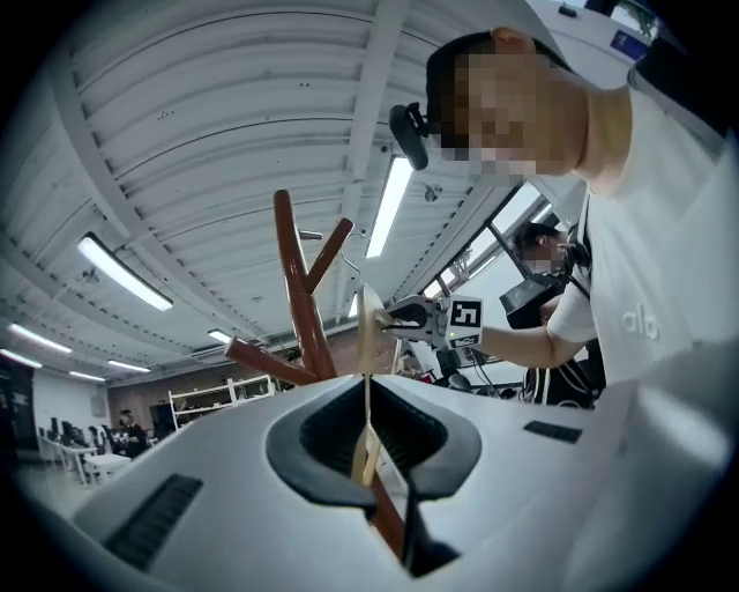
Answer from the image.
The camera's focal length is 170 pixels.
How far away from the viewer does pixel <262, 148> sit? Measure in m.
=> 1.06
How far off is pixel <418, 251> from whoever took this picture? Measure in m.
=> 3.63
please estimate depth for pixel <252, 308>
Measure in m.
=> 3.14
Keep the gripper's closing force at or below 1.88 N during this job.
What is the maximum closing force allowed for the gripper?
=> The maximum closing force is 1.88 N.
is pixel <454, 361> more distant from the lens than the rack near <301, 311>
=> yes
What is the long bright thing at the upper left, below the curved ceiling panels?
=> A ceiling light
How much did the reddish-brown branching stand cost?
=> Can't tell from the photo.
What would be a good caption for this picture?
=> Fisheye gripper view of a busy workshop
